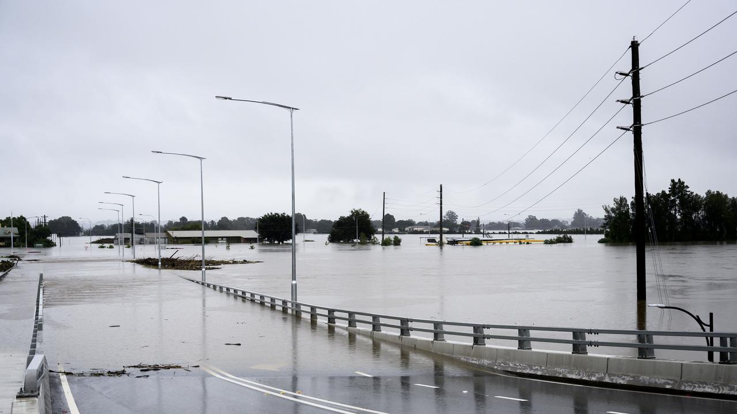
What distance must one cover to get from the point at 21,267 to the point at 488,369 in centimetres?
7396

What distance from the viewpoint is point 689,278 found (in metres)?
50.1

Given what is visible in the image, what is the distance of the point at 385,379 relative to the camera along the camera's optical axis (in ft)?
46.6

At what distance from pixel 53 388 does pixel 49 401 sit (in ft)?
7.23

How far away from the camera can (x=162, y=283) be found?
49.7 meters

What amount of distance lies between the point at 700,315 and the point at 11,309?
32.9 meters

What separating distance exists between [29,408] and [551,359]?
10.6 m

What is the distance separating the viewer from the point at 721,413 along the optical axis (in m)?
10.0

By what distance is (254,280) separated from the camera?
57375 millimetres

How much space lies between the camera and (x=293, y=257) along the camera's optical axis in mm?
29641

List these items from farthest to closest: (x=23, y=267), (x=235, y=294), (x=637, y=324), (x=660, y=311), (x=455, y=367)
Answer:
(x=23, y=267) > (x=235, y=294) > (x=660, y=311) > (x=637, y=324) > (x=455, y=367)

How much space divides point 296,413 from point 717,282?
43784 millimetres

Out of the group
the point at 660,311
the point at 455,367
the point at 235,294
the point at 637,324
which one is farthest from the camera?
the point at 235,294

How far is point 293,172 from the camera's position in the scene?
104ft

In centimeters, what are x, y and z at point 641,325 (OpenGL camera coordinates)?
(1171, -510, -2662)

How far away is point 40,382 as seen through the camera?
10617 millimetres

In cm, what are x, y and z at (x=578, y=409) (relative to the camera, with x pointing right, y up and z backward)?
(363, -351, -1075)

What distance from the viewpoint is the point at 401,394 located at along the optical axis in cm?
1247

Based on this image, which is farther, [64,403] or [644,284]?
[644,284]

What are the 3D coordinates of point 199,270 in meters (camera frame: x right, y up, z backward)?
(-19.78, -7.45, -72.69)

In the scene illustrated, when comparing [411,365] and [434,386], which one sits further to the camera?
[411,365]

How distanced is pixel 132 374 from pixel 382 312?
18190 mm

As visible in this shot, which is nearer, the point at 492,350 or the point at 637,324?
the point at 492,350
